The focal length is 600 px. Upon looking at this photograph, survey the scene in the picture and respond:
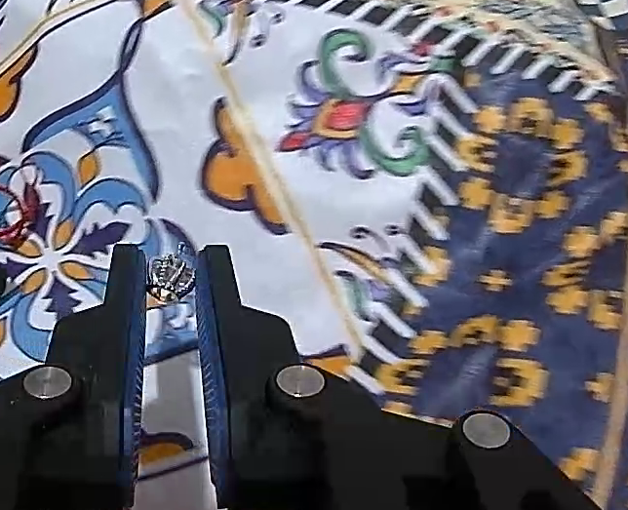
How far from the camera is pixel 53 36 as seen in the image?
173 millimetres

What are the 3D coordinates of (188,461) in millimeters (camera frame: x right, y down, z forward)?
(-30, 56, 152)

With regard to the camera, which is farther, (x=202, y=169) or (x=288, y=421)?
(x=202, y=169)

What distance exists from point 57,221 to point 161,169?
0.120 ft

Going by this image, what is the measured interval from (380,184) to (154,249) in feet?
0.222

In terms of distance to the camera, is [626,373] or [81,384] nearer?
[81,384]

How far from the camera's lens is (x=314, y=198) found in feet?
0.564

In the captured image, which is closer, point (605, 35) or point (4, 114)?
point (4, 114)

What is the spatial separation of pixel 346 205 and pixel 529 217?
54 millimetres

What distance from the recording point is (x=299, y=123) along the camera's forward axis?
0.174 metres

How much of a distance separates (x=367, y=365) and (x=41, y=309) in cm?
9.3

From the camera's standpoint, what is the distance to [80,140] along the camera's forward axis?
17.4 centimetres

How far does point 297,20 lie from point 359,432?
13.6 cm

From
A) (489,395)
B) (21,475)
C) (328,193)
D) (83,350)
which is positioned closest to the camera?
(21,475)

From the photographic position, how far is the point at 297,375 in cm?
8.6

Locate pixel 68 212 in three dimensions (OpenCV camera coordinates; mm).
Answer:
(-74, -12, 173)

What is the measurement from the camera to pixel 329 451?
0.242 feet

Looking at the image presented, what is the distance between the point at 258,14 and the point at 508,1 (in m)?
0.100

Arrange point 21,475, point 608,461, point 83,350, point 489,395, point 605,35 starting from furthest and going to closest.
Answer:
point 605,35 → point 489,395 → point 608,461 → point 83,350 → point 21,475

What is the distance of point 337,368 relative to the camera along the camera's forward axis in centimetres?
15.9

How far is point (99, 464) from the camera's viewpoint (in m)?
0.073

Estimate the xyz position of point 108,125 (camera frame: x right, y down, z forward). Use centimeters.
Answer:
(-6.3, -3.9, 17.4)

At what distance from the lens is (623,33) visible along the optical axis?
0.230 m
